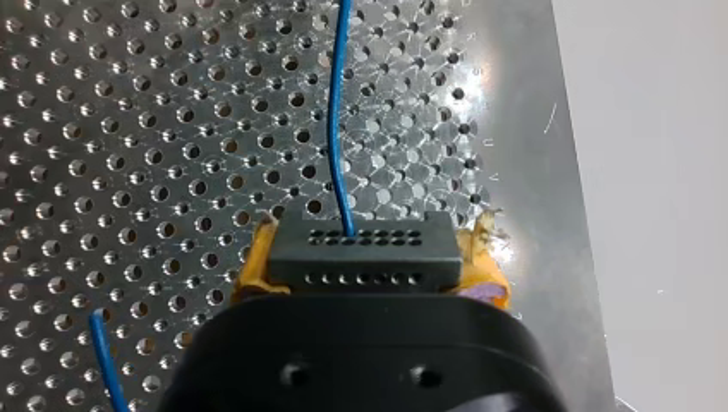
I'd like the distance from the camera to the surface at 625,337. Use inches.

12.1 inches

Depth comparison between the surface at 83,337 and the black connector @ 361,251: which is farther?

the surface at 83,337

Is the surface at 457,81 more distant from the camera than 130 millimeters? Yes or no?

yes

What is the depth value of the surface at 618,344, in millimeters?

306 millimeters

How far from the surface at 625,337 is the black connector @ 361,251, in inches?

10.0 inches

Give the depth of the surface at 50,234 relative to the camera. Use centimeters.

27.4 centimeters

